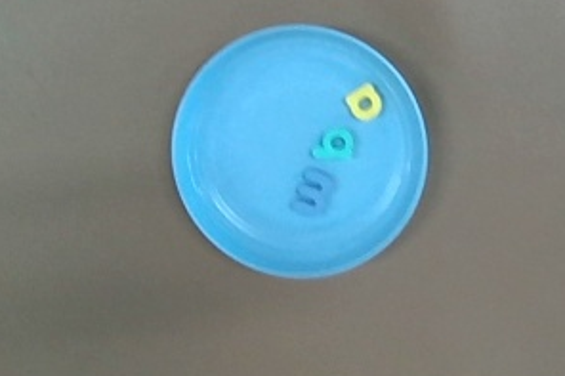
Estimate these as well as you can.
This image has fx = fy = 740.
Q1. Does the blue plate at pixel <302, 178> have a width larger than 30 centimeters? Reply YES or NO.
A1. NO

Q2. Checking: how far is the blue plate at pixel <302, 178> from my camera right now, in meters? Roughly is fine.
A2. roughly 0.60 meters

